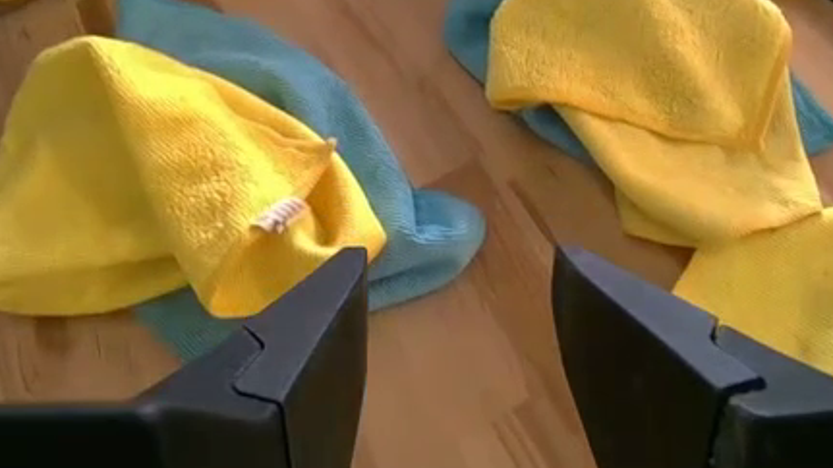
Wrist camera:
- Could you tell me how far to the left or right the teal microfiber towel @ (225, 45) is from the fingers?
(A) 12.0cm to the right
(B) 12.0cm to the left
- (B)
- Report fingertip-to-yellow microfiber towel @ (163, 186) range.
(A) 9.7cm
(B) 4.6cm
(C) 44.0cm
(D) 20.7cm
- (D)
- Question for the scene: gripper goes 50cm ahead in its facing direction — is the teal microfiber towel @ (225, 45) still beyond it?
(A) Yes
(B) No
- (B)
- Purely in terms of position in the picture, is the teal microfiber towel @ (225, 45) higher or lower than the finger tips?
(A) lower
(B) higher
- (B)
